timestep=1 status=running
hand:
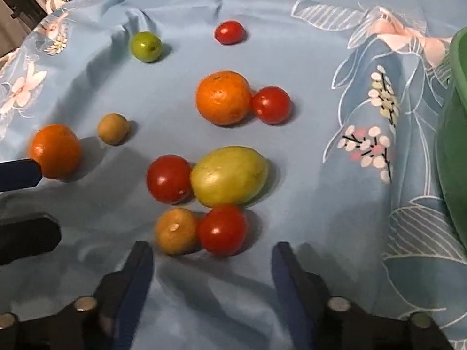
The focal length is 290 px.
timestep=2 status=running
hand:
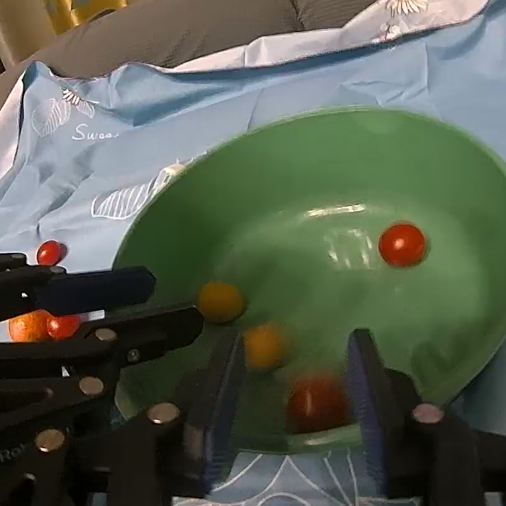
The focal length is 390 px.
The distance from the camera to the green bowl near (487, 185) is 0.176m.
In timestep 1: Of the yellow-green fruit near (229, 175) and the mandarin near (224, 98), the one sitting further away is the mandarin.
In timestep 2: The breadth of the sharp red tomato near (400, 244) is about 0.030m.
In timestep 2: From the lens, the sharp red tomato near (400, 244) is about 0.226m away.
